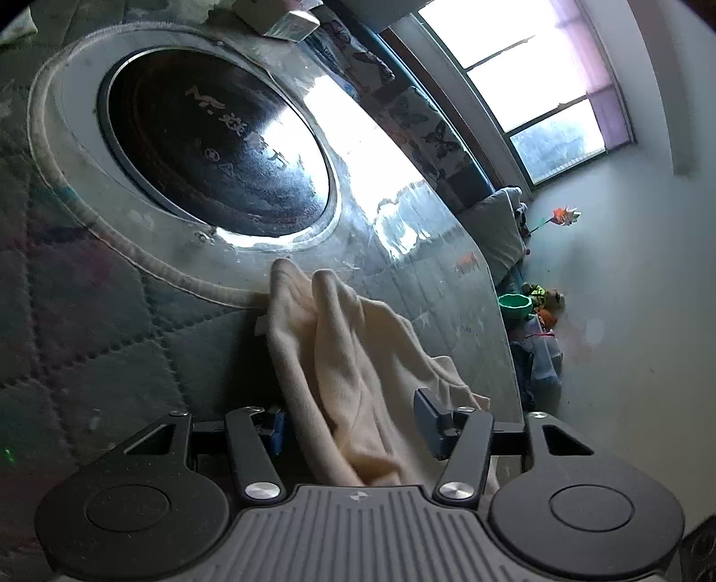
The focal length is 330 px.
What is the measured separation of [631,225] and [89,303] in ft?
9.749

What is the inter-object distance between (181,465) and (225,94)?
291mm

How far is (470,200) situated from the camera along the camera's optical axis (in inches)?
81.83

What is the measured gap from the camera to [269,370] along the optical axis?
16.6 cm

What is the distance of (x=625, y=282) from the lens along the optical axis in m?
1.792

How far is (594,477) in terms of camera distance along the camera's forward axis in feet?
0.176

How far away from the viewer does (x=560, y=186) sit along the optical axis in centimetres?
261.5

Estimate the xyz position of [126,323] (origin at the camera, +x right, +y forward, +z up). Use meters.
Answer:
(-0.098, 0.115, -0.004)

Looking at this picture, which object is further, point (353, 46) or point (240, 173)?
point (353, 46)

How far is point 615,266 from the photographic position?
190.7 cm

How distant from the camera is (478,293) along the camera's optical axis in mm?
576

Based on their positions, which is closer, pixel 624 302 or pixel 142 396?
pixel 142 396

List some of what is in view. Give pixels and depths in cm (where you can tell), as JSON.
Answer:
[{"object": "cream garment", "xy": [358, 372]}, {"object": "quilted bench", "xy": [90, 358], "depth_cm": 9.6}, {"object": "round black hotplate", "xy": [215, 143], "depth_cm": 20.0}]

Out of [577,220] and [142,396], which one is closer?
[142,396]

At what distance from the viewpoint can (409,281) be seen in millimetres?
352

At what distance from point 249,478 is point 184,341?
9.2 cm

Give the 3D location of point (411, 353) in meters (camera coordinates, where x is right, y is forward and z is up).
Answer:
(0.033, 0.209, -0.025)

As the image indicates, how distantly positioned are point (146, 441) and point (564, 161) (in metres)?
3.576
